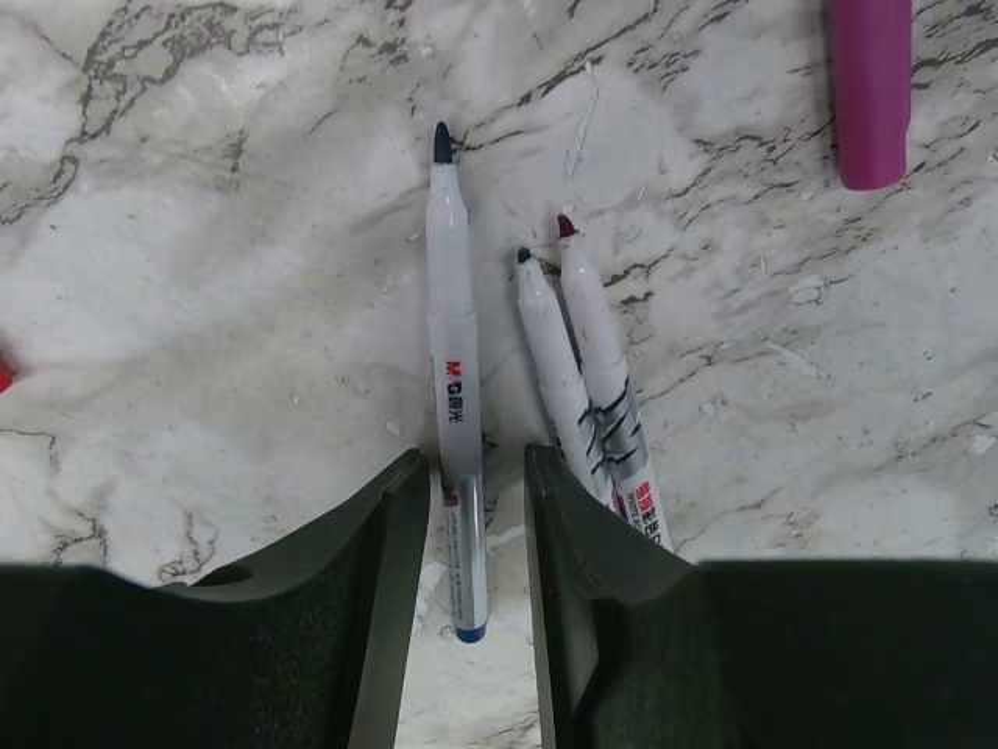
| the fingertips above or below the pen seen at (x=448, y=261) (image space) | Below. |
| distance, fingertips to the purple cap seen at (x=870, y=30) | 11.4 centimetres. |
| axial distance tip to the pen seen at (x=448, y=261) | 1.3 centimetres. |
